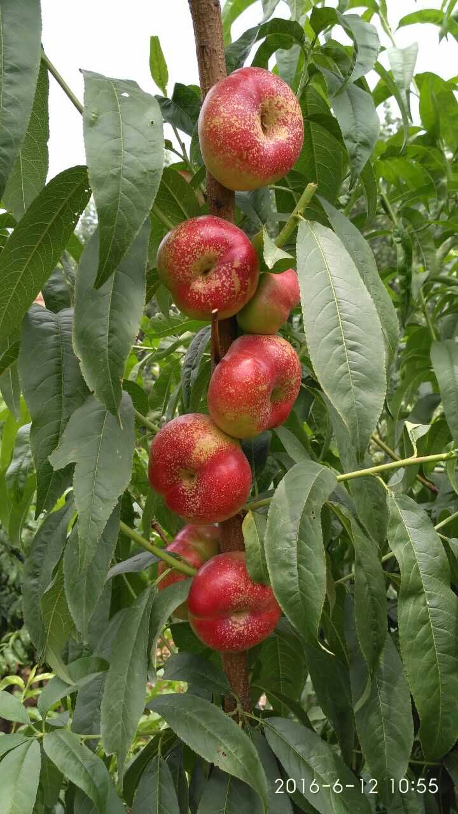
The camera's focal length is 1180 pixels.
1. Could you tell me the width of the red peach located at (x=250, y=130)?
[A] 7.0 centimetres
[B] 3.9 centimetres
A
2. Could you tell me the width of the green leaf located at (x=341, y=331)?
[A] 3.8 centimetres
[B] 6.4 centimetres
A
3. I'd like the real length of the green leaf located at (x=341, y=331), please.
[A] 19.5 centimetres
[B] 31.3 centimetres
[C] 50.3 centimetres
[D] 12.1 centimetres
D
